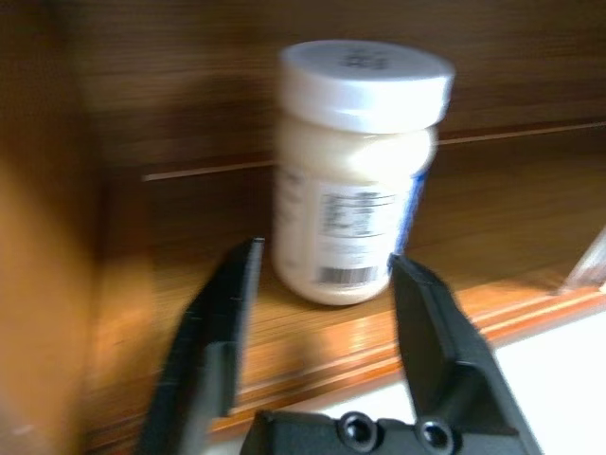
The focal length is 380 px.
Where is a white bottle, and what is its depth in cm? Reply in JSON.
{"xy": [361, 101], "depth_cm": 10.7}
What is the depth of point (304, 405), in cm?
12.8
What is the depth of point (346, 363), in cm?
13.9
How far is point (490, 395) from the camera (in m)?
0.074
